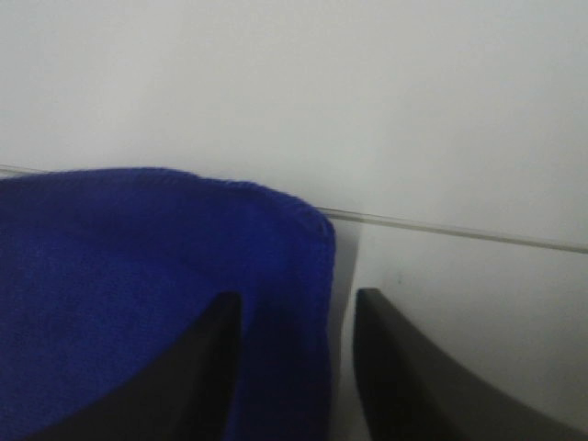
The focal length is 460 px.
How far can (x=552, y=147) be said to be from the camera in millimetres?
177

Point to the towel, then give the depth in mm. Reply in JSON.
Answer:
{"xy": [139, 277], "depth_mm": 156}

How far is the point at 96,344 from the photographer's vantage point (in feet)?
0.500

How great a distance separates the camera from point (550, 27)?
206mm

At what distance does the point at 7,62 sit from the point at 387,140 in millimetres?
191

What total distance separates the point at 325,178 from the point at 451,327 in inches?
2.78

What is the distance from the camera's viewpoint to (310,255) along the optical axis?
0.477 ft

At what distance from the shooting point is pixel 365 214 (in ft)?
0.564

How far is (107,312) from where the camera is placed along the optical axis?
0.155m

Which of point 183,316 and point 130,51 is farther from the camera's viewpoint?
point 130,51

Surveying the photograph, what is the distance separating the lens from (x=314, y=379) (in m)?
0.136

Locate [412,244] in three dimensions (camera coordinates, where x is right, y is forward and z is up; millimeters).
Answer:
(42, 165, -14)

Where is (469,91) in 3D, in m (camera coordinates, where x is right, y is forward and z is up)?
(0.074, 0.194, 0.048)

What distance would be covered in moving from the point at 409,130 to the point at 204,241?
9.4 cm

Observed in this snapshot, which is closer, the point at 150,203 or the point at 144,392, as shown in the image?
the point at 144,392

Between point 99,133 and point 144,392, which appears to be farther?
point 99,133

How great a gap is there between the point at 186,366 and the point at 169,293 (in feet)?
0.246

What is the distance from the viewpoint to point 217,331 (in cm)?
9.4
